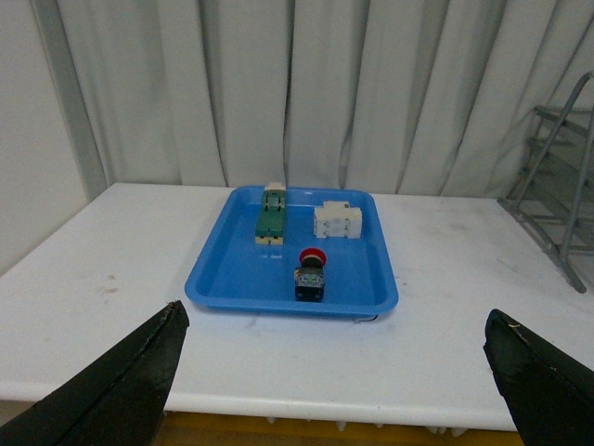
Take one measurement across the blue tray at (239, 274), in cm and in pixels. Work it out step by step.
True span ≈ 26.0 cm
Edges: (204, 246), (387, 256)
Apparent span = √((387 - 204)² + (256 - 246)²) = 183 px
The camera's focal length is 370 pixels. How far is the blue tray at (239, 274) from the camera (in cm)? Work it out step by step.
Depth = focal length · true span / apparent span = 370 · 26.0 / 183 = 52.6 cm
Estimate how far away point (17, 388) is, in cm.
36.8
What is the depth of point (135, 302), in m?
0.476
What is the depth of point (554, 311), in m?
0.481
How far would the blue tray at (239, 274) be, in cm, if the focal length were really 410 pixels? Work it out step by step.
Depth = focal length · true span / apparent span = 410 · 26.0 / 183 = 58.3 cm
